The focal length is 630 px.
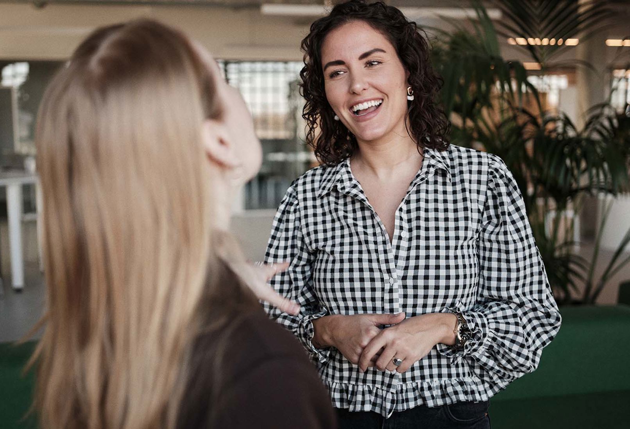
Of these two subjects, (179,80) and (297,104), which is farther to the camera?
(297,104)

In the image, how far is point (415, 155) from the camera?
1.44 meters

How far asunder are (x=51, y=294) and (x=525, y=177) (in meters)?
2.60

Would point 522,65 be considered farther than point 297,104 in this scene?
No

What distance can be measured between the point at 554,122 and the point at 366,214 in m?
2.18

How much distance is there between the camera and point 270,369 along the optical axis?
1.95 ft

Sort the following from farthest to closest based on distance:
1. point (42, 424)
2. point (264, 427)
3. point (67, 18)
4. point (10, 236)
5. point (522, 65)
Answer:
point (67, 18) > point (10, 236) > point (522, 65) > point (42, 424) > point (264, 427)

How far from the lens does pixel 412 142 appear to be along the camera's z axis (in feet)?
4.77

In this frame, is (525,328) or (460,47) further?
(460,47)

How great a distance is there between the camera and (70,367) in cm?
68

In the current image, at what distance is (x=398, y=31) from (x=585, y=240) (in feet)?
30.4

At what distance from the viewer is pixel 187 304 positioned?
2.06 feet

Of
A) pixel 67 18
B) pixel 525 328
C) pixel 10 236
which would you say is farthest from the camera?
pixel 67 18

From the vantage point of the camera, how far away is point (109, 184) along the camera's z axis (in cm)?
62

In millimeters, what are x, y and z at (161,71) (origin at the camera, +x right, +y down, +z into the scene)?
(-153, -142, 624)

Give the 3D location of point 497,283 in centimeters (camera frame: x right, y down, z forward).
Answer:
(38, 14, 130)

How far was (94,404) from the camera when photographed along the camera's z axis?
65 cm

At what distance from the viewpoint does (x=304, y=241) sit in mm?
1412

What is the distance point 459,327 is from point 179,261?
76 cm

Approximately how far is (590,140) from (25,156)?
31.2ft

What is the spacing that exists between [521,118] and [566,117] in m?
0.59

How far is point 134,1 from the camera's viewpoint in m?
9.20

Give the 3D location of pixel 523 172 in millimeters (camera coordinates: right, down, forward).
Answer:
(1012, -205, 3053)
